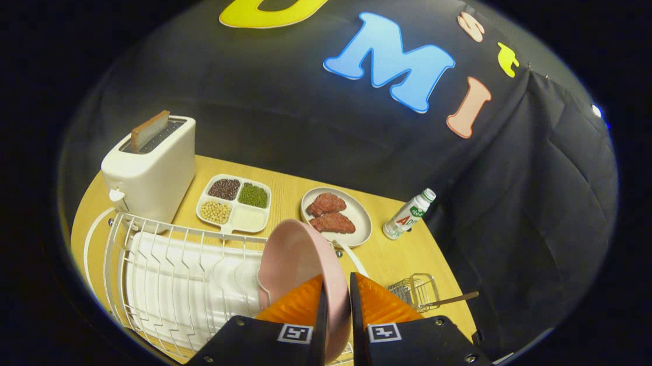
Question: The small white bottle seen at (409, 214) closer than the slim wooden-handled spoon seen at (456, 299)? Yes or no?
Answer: No

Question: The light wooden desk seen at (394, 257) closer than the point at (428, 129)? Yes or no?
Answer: Yes

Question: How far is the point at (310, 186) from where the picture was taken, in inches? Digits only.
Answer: 22.2

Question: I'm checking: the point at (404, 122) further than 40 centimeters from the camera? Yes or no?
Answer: Yes

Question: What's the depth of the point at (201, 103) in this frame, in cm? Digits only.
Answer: 38.8

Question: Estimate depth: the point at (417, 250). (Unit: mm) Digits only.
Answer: 501

